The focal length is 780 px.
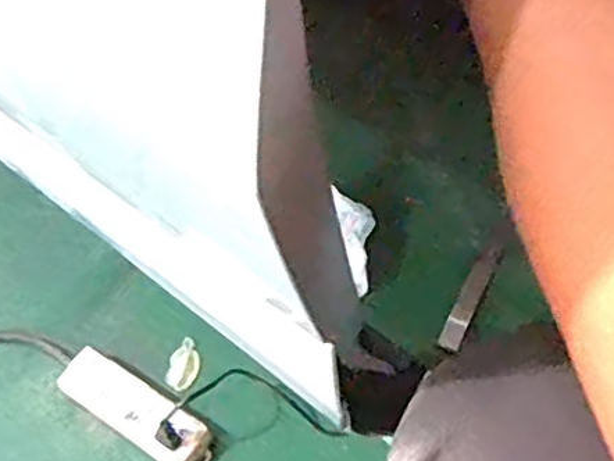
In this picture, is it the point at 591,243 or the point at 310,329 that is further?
the point at 310,329

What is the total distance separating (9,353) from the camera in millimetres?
875

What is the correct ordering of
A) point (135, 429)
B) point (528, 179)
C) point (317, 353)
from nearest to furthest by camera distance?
point (528, 179) < point (317, 353) < point (135, 429)

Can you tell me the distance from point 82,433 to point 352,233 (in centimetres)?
35.0

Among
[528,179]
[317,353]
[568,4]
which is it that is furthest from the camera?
[317,353]

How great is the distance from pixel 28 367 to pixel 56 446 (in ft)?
0.323

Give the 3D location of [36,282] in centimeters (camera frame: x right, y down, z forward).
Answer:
(-32.8, 6.3, 96.3)

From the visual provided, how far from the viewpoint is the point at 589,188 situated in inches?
10.77

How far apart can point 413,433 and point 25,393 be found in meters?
0.628

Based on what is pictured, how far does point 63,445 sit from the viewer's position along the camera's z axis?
81.6cm

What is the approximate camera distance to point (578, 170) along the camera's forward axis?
0.275 metres

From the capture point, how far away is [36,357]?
870 mm

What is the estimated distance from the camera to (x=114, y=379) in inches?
32.34

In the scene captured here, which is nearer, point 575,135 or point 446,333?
point 575,135

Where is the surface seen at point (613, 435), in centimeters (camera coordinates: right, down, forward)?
(10.5, 7.0, 26.4)

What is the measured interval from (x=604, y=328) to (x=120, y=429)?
2.070ft

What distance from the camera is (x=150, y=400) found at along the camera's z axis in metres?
0.807

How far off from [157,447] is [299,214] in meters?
0.275

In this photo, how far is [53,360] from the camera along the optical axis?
34.19 inches

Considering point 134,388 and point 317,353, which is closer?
point 317,353

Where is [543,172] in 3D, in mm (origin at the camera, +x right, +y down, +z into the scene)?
(87, -21, 286)

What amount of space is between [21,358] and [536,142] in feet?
2.382

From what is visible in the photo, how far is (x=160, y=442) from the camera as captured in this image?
0.771 metres
